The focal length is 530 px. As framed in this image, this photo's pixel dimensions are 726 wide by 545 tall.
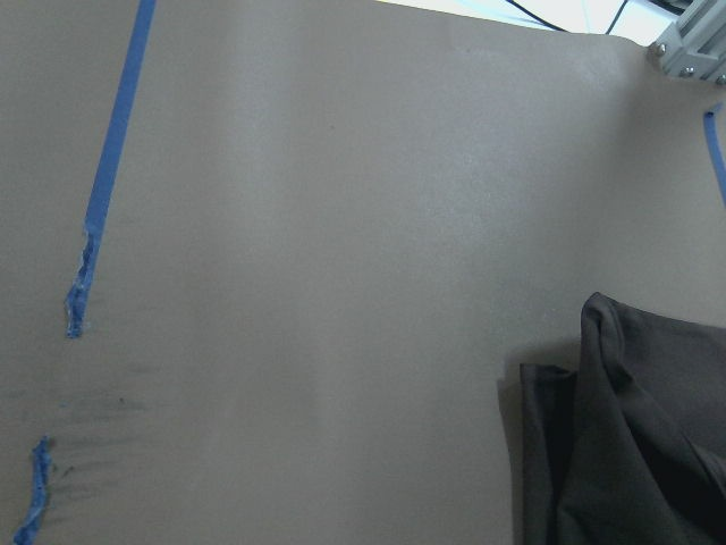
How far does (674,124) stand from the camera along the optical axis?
1.256 ft

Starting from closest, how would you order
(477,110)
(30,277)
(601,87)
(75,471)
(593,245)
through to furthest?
(75,471) < (30,277) < (593,245) < (477,110) < (601,87)

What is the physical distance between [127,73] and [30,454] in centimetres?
21.5

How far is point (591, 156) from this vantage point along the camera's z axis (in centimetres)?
35.6

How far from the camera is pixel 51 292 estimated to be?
0.255m

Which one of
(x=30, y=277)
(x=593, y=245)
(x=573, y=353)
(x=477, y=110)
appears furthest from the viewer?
(x=477, y=110)

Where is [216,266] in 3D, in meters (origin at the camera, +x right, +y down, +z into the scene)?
(-0.077, -0.005, 0.276)

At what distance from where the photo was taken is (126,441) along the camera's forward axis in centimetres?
23.6

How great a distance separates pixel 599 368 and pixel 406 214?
0.133 m

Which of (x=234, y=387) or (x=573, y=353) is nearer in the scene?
(x=234, y=387)

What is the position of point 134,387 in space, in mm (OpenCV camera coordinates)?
(-107, 52, 246)

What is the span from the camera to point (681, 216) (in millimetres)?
350

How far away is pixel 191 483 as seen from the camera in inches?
9.25

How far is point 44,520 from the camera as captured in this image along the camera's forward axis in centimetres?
21.9

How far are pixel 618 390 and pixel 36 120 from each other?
0.343 m

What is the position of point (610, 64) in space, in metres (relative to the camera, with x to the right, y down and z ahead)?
(0.185, -0.158, 0.395)

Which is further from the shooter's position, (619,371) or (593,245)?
(593,245)

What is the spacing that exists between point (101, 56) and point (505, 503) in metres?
0.336

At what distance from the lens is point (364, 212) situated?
306 mm

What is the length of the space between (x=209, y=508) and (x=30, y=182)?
0.622 ft

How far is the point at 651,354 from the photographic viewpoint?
0.303 meters

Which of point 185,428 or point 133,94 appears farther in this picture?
point 133,94

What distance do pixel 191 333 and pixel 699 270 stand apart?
0.311 meters
